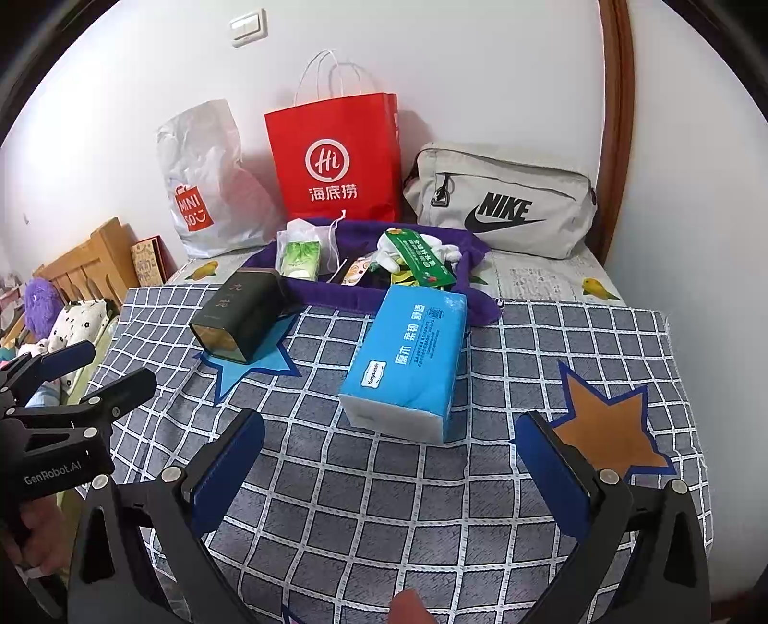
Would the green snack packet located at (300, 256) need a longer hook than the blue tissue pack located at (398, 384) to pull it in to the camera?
Yes.

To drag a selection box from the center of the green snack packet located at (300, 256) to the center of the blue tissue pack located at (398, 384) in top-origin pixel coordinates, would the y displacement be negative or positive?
Positive.

